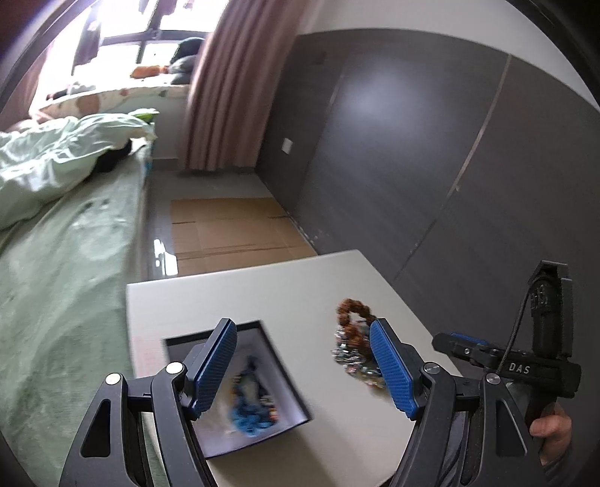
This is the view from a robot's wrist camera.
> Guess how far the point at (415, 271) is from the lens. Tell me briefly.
Estimated at 735 millimeters.
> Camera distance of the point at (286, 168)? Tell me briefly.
Maybe 1343 millimeters.
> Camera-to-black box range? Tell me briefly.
The camera is 203 millimeters from the black box.
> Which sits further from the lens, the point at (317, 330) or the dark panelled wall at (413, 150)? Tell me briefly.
I think the dark panelled wall at (413, 150).
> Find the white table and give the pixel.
(263, 292)
